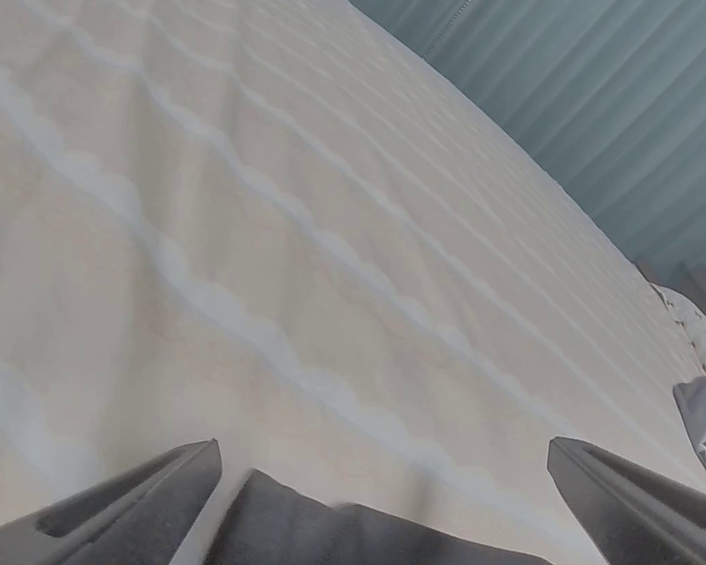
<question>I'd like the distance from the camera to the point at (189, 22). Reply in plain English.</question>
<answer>The estimated depth of the point at (189, 22) from the camera is 264 mm.</answer>
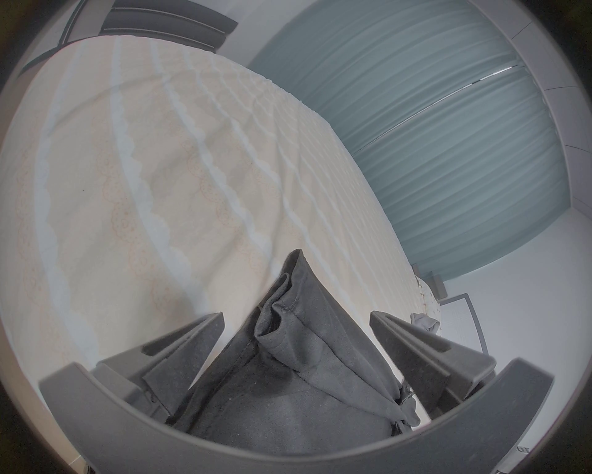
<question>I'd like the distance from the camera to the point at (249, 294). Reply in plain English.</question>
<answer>The estimated depth of the point at (249, 294) from the camera is 127 mm.</answer>
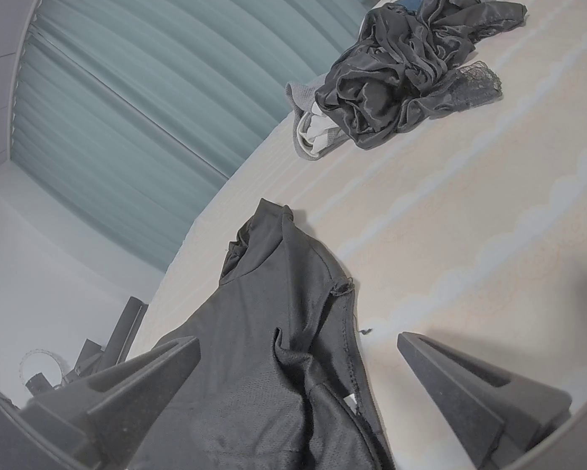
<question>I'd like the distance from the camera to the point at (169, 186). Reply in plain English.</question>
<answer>The estimated depth of the point at (169, 186) from the camera is 1645 mm.</answer>
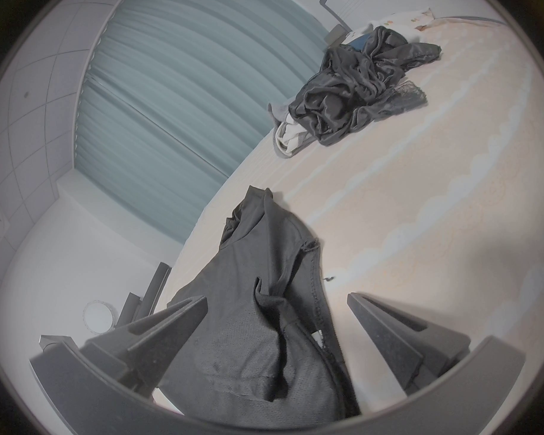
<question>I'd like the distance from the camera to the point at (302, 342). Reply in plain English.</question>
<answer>The estimated depth of the point at (302, 342) from the camera is 85 mm.</answer>
